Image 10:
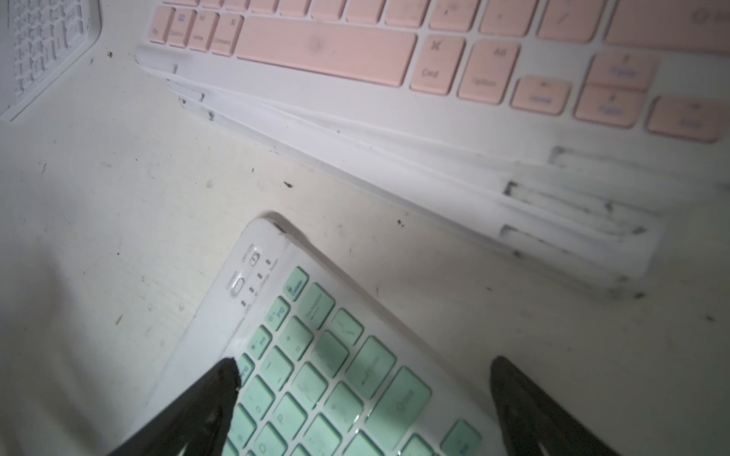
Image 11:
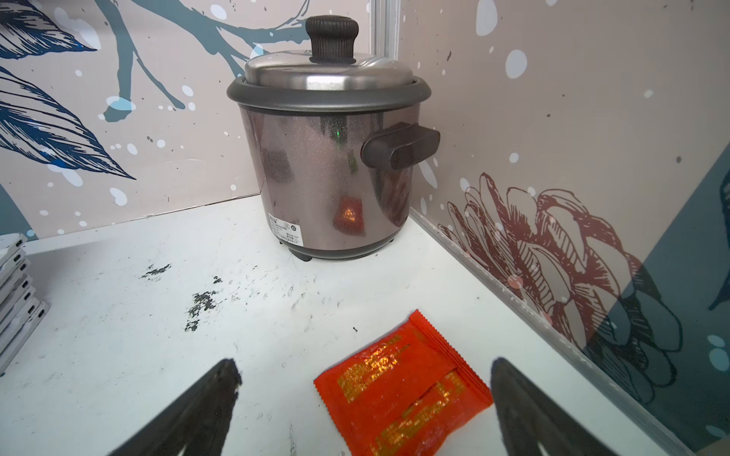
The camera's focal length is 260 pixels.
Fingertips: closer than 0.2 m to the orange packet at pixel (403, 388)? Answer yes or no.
yes
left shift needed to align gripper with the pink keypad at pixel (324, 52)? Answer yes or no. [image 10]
yes
